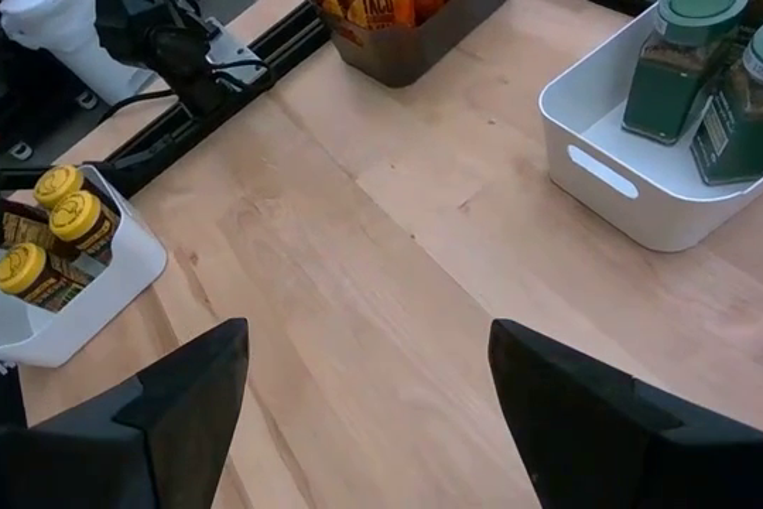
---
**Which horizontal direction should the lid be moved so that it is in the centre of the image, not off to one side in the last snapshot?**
left

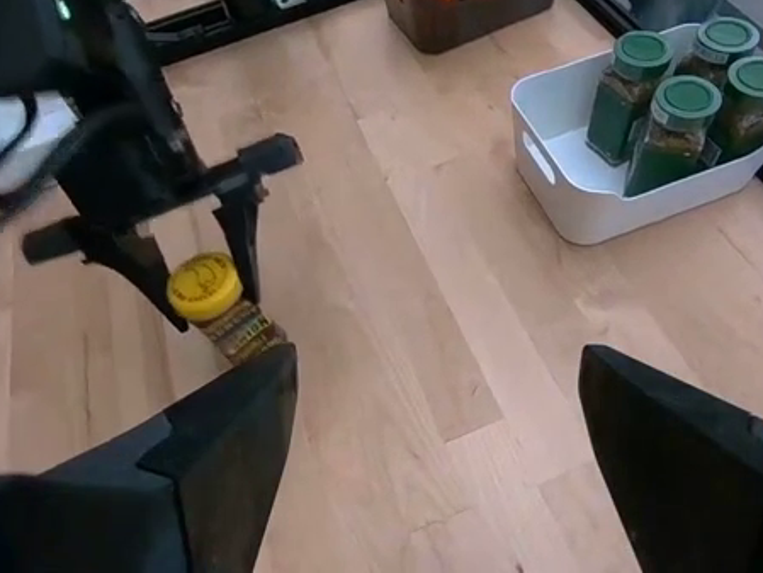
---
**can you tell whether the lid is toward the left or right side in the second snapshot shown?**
right

